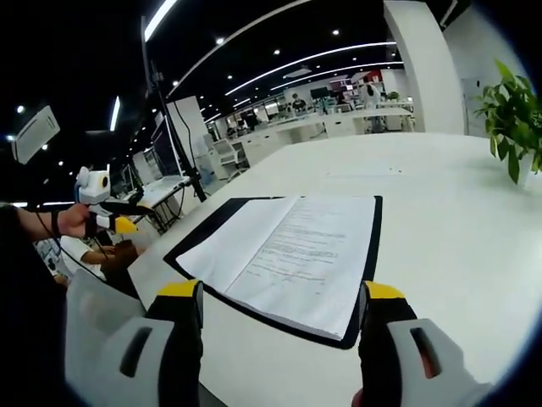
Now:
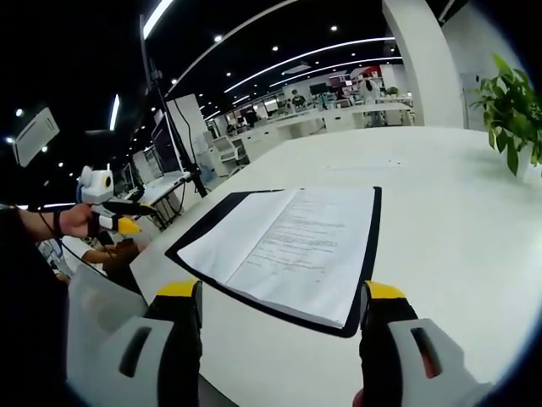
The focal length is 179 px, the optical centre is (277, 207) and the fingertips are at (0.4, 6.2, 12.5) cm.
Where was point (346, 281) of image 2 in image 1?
[346, 293]
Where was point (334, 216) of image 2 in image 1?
[335, 226]
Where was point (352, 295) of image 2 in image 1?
[352, 307]
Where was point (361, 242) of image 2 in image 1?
[361, 253]
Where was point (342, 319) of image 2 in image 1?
[341, 331]
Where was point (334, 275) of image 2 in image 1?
[334, 287]
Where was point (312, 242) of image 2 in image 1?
[312, 252]
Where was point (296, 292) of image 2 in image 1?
[296, 303]
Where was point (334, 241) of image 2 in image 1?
[335, 252]
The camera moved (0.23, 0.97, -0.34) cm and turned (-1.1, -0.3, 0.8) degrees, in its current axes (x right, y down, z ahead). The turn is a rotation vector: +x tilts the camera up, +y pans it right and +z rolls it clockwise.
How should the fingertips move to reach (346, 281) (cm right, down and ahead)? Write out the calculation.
Same point in image 1: (346, 293)
Lens distortion: too large to triangulate
Depth ~ 19.4 cm
Right of the camera ~ 8.4 cm
Down from the camera ~ 9.1 cm
From the fingertips = (right, down, depth) - fingertips = (8.4, 9.1, 19.4) - (0.4, 6.2, 12.5) = (8.0, 2.9, 6.9) cm
Between the fingers? no
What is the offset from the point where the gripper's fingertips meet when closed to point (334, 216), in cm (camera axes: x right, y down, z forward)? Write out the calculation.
Same point in image 1: (335, 226)
Lens distortion: small
With the camera's turn undone = (335, 226) rotated by (1.1, 0.3, -0.8) degrees = (336, 222)
Shift in y = 222 - 216 = 6 px, too small to triangulate
Depth ~ 31.5 cm
Right of the camera ~ 10.4 cm
Down from the camera ~ 1.7 cm
From the fingertips = (right, down, depth) - fingertips = (10.4, 1.7, 31.5) - (0.4, 6.2, 12.5) = (10.0, -4.5, 19.0) cm
Between the fingers? no
